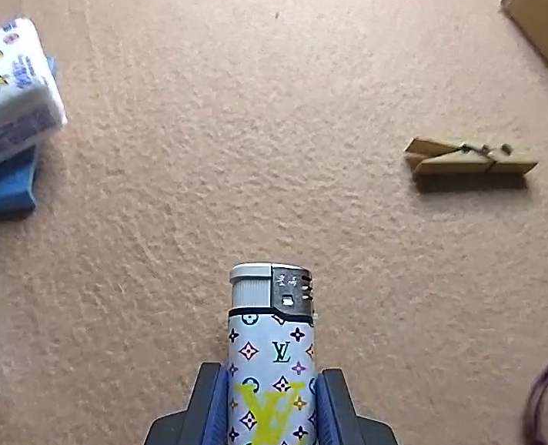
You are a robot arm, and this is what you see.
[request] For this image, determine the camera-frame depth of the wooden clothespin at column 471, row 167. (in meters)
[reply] Around 0.178 m.
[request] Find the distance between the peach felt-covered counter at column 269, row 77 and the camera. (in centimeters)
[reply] I'd say 19.7 cm.
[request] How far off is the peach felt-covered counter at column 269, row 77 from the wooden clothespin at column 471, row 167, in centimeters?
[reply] I'd say 9.2 cm.
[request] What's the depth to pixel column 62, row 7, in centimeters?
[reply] I'd say 21.1 cm.
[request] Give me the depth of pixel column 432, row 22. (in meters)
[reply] Depth: 0.235 m.
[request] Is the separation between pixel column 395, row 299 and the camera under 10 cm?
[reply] No.
